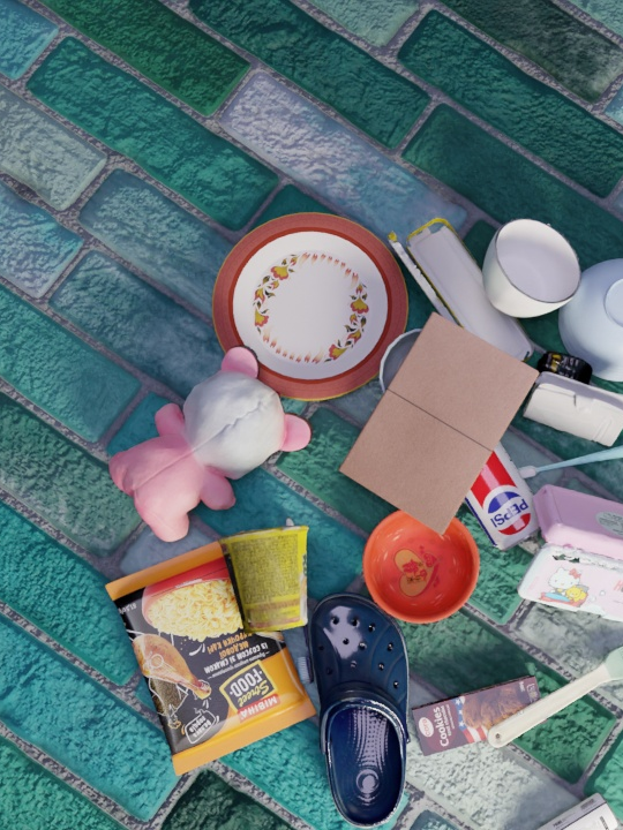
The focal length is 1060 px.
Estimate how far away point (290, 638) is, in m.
1.18
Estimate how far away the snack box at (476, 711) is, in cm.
117.6
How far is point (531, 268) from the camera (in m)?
1.21
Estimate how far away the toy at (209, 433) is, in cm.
118.6
